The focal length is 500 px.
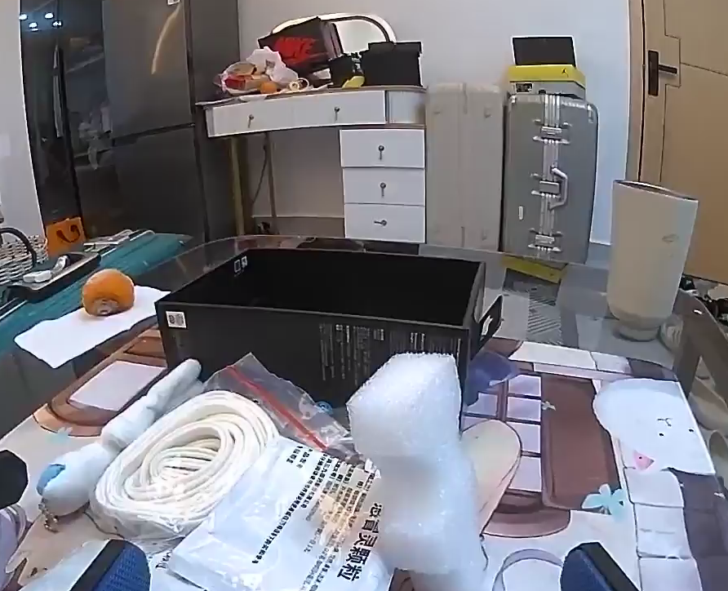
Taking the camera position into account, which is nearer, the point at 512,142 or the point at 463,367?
the point at 463,367

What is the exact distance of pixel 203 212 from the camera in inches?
89.35

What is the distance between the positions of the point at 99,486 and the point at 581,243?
74.36 inches

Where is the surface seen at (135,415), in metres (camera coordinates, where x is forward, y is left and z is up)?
(0.239, 0.121, -0.059)

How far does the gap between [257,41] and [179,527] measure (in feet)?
8.284

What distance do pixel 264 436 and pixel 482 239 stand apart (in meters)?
1.836

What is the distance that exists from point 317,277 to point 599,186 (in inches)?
85.23

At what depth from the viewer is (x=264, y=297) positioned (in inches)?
15.16

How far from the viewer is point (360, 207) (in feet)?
6.813

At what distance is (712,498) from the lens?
20.6 cm

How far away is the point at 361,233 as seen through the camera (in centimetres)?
211.6

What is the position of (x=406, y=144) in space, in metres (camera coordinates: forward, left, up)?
(1.923, -0.164, 0.603)

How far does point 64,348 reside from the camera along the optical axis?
1.334 ft

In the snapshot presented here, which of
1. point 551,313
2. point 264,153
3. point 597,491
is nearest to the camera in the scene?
point 597,491

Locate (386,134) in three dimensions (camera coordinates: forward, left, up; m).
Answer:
(1.932, -0.089, 0.649)

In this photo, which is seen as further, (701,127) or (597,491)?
(701,127)

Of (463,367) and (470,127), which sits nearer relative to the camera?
(463,367)

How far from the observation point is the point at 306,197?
2.606 m

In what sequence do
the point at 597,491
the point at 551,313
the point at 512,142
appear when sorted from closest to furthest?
1. the point at 597,491
2. the point at 551,313
3. the point at 512,142

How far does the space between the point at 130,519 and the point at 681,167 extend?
249.0 cm

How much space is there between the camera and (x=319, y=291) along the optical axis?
0.370 m

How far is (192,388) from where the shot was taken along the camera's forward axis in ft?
0.879

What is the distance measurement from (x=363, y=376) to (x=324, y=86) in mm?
2084
